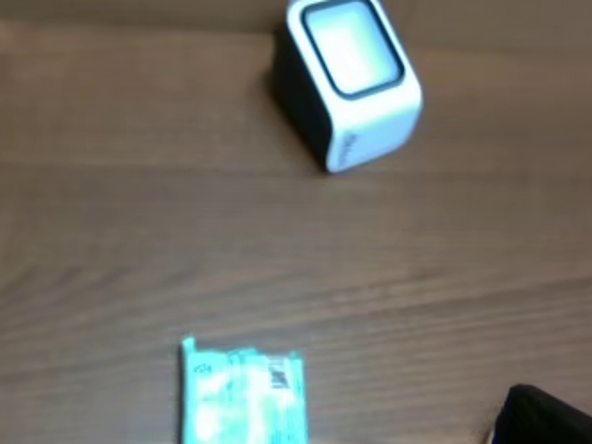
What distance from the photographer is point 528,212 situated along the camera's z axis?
0.526 m

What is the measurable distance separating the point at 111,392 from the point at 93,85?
0.265 m

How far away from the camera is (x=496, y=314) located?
46.4 centimetres

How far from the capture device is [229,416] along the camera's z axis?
1.136 ft

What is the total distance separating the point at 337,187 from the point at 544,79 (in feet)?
0.915

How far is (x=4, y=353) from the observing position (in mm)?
348

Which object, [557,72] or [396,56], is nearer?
[396,56]

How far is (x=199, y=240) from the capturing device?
42.8cm

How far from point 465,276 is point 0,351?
1.123 feet

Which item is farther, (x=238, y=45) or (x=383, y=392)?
(x=238, y=45)

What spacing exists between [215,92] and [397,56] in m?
0.155

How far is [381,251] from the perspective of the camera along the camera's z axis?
0.466 m

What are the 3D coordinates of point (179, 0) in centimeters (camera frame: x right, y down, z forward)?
(-10.8, -20.5, 52.4)

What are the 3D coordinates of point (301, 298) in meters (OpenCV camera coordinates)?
(0.002, 0.055, 0.427)

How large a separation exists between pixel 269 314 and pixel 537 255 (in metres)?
0.232

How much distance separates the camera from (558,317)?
477 millimetres

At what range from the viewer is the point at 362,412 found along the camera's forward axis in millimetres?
395

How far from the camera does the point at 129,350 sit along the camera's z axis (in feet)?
1.222

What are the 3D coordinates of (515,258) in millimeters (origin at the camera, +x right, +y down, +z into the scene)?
(171, 29, 496)

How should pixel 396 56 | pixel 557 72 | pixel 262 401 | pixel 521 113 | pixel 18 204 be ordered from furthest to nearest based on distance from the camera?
pixel 557 72 > pixel 521 113 > pixel 396 56 > pixel 18 204 > pixel 262 401

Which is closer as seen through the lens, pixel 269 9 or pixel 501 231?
pixel 501 231

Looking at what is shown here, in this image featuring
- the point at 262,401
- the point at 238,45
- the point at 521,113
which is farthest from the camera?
the point at 521,113

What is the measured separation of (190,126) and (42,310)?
197 mm
